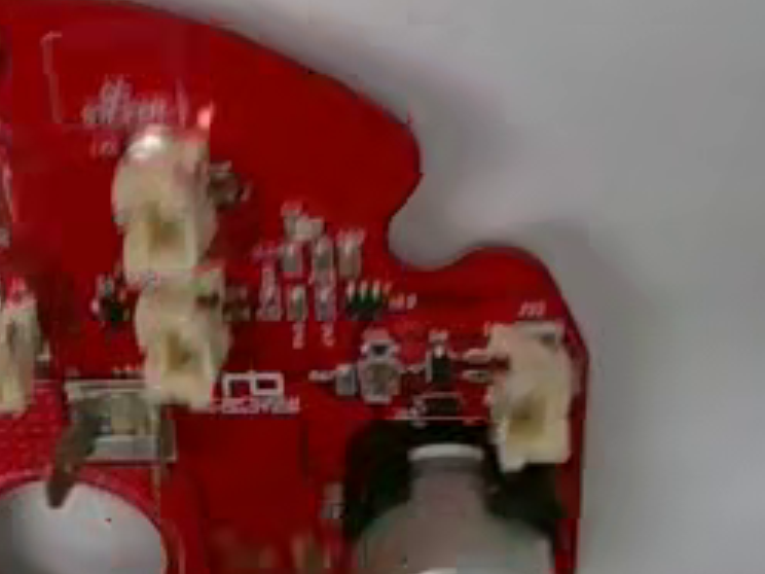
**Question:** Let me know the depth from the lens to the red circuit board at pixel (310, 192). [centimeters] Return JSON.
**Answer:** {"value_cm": 9.2}

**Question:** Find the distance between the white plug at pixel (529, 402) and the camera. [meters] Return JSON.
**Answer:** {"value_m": 0.095}

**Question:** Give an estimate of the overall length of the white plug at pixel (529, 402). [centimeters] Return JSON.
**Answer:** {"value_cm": 1.0}

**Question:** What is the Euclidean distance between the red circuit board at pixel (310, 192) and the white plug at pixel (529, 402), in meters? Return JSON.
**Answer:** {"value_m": 0.024}

